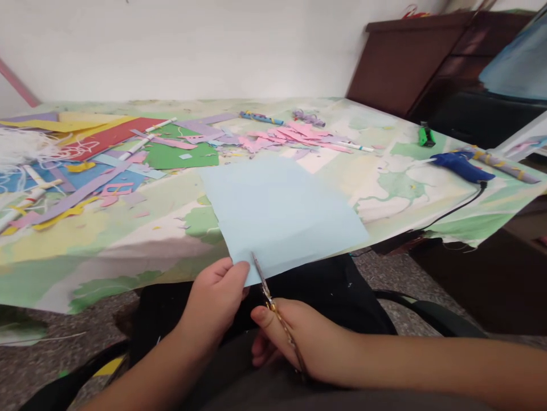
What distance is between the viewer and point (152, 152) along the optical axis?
0.363 m

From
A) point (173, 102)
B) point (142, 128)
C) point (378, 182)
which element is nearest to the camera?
point (378, 182)

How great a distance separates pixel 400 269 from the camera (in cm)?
93.0

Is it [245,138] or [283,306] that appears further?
[245,138]

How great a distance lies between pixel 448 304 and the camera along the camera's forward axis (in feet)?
2.651

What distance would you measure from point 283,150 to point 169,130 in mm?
306

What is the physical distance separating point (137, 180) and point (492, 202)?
714 mm

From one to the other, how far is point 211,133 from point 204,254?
39.5 centimetres

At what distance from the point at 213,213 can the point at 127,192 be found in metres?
0.152

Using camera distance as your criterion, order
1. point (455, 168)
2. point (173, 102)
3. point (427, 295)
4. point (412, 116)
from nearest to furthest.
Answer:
point (455, 168), point (412, 116), point (173, 102), point (427, 295)

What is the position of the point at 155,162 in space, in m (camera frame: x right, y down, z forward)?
(-0.225, -0.107, 0.336)

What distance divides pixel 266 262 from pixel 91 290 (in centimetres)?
31.1

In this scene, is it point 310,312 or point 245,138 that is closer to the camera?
point 310,312

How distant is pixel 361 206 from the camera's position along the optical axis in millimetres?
276

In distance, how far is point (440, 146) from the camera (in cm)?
46.5

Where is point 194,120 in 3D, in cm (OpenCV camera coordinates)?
(-23.8, -33.9, 53.6)

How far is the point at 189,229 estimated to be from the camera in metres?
0.224

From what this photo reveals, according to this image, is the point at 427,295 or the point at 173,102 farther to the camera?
the point at 427,295

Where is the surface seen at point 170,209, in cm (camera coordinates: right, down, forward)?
(-14.6, 0.8, 25.1)

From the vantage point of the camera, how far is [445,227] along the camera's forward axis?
1.753 feet

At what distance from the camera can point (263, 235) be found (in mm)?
225

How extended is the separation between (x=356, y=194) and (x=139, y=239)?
0.321 metres

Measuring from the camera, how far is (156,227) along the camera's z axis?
8.88 inches
